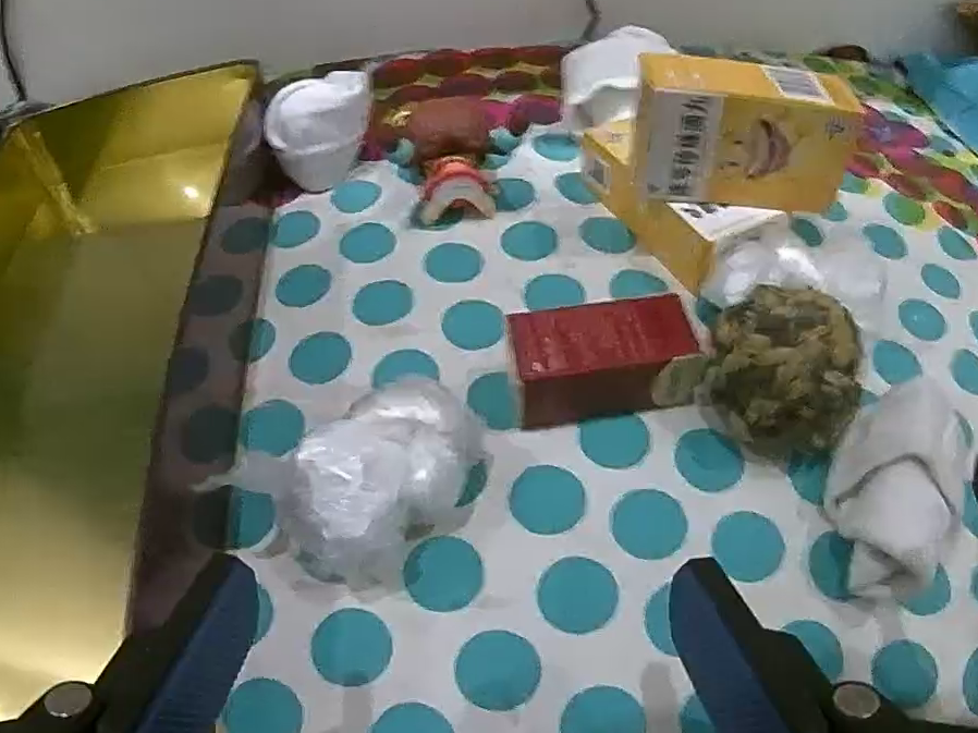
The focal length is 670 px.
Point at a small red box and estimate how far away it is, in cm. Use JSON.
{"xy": [614, 356], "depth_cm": 20.3}
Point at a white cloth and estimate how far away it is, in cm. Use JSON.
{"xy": [899, 469], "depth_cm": 16.5}
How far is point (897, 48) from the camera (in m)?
0.371
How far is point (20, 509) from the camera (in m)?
0.211
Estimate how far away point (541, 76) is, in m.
0.359
